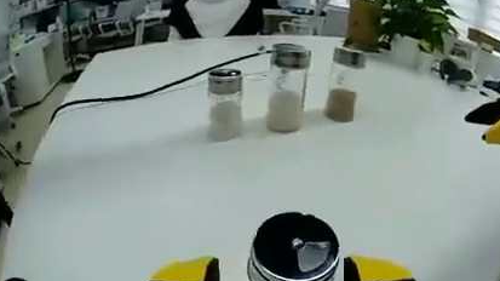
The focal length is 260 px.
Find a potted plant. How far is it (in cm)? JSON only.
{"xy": [414, 19], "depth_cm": 81.9}
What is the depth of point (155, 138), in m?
0.332
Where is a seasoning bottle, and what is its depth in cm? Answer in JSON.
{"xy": [291, 59], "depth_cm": 32.2}
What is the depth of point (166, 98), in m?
0.446
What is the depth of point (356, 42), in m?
1.070
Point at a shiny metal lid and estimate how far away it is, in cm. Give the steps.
Pixel: (225, 80)
Edges: (208, 81), (241, 81)
Size in the image = 241 − 208 = 33 px
True size ≈ 4.2 cm
Depth = focal length × true size ÷ size in the image = 260 × 4.2 ÷ 33 = 33.1 cm
